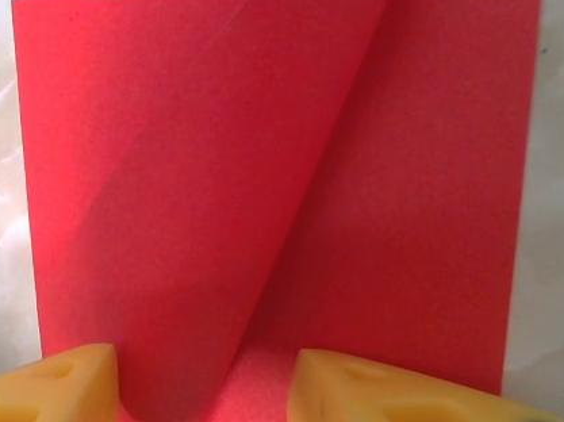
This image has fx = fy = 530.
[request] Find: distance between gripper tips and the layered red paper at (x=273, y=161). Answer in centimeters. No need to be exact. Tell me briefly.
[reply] Straight-line range from the fingertips to the layered red paper at (x=273, y=161): 4 cm.
